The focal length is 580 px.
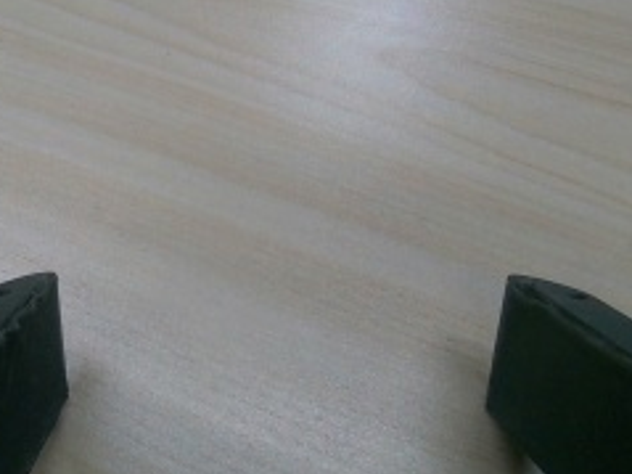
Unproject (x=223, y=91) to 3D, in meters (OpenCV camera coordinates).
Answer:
(-0.024, -0.038, 0.150)

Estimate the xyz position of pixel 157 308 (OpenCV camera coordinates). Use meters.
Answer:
(-0.033, 0.015, 0.118)

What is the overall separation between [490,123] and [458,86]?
1.4 centimetres

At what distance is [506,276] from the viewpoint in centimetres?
13.3

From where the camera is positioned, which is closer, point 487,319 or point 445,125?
point 487,319

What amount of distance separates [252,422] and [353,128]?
7.7 cm

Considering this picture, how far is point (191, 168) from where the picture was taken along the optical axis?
13.6 cm

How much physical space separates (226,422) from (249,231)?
4.2cm

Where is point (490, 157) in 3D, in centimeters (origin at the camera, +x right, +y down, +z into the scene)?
(4.1, -1.9, 14.8)

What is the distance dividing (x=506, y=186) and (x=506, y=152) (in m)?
0.01

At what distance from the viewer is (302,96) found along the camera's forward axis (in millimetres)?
152

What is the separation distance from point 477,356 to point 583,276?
0.03 m

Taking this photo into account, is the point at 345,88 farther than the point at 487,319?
Yes

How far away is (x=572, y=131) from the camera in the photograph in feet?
0.51

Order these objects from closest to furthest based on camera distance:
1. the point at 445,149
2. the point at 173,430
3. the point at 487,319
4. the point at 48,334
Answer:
1. the point at 48,334
2. the point at 173,430
3. the point at 487,319
4. the point at 445,149

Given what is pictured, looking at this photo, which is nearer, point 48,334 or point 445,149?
point 48,334

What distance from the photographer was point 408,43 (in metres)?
0.17

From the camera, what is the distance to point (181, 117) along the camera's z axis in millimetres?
144

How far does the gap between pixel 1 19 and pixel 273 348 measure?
0.12 m

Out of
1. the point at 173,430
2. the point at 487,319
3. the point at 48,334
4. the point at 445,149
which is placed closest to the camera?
the point at 48,334

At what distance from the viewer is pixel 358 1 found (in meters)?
0.17

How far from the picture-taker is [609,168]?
0.15m

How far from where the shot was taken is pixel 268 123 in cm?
14.6
